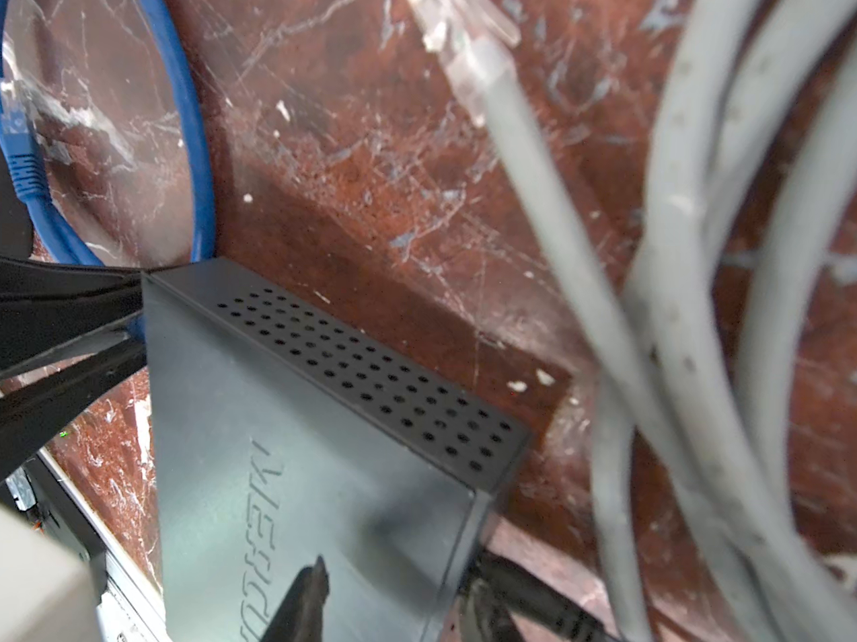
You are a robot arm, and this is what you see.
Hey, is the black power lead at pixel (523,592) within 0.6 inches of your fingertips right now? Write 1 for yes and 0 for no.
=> 0
